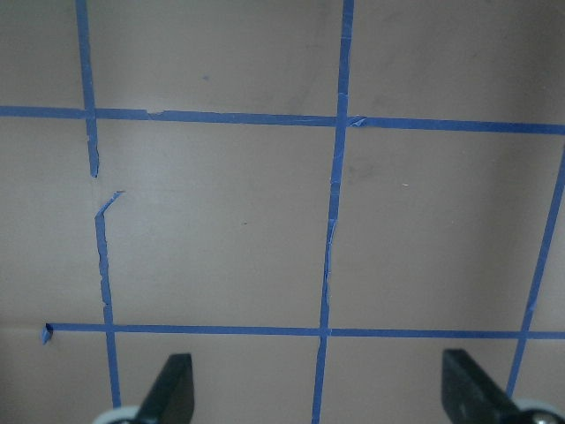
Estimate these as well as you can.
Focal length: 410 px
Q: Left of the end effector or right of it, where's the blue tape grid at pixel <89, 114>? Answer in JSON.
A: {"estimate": "left"}
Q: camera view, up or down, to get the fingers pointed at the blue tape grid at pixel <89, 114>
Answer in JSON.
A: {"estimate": "up"}
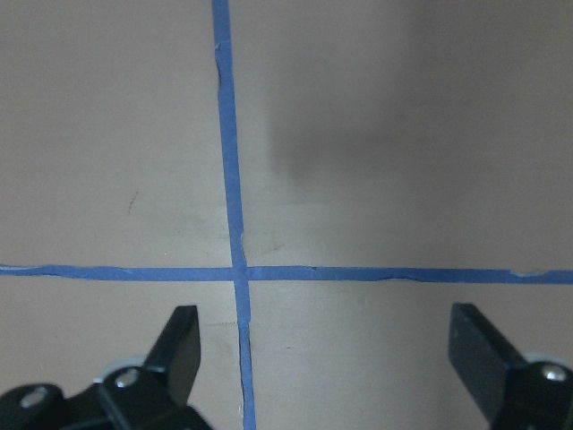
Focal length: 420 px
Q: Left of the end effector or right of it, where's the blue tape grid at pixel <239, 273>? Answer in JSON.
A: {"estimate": "left"}
